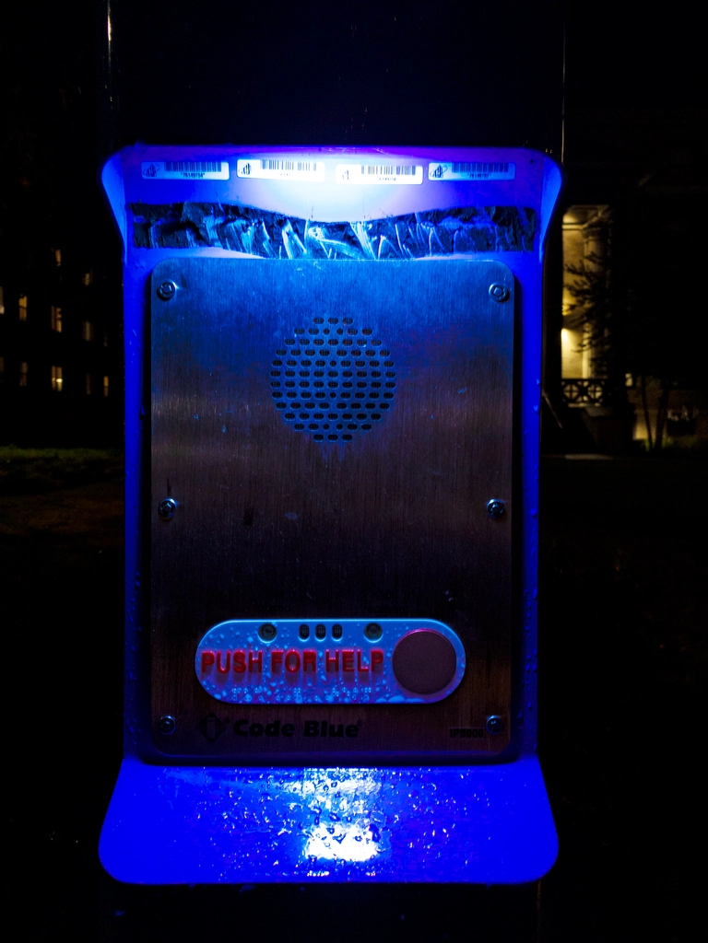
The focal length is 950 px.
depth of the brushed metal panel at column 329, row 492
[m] 0.557 metres
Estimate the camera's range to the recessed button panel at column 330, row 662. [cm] 55.9 centimetres
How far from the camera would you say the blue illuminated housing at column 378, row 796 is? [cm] 54.8 centimetres
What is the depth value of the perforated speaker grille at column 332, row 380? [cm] 55.7 centimetres
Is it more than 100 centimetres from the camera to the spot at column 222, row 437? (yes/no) no
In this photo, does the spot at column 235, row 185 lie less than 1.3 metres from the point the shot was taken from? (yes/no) yes
